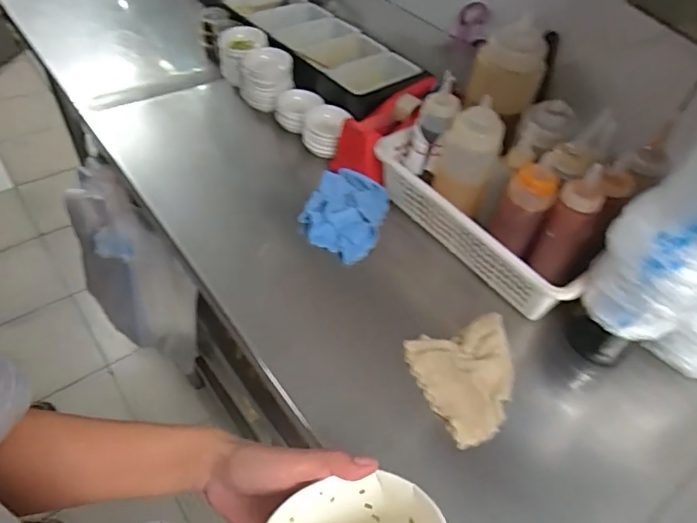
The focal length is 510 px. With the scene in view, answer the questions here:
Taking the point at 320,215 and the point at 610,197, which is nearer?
the point at 610,197

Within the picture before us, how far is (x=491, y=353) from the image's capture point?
20.85 inches

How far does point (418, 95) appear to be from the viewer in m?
0.76

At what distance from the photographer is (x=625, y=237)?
1.528 feet

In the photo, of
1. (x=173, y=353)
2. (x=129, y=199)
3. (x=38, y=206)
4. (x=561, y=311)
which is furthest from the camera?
(x=38, y=206)

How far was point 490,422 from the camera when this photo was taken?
49.7 cm

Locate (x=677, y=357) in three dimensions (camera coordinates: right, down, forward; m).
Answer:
(0.354, 0.103, 0.546)

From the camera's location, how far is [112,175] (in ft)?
2.85

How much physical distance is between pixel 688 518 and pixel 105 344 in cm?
157.5

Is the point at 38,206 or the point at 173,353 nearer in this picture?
the point at 173,353

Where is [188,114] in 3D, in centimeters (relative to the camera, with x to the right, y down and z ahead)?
(-27.4, -25.2, 86.7)

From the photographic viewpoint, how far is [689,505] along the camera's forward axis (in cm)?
46.9

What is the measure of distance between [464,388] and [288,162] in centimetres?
50.4

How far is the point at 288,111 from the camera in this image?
0.80 m

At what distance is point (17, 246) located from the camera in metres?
1.86

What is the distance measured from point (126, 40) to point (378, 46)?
545 mm

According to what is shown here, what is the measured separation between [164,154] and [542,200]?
0.64 metres

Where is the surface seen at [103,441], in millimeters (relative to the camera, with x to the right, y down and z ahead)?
(-167, 123, 346)

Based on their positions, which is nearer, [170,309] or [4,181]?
[170,309]

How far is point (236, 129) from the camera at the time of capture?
87.1 cm

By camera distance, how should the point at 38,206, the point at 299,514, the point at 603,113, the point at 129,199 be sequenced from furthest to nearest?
the point at 38,206
the point at 129,199
the point at 603,113
the point at 299,514

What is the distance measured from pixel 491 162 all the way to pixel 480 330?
0.642 feet

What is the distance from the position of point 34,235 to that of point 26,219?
0.09 meters
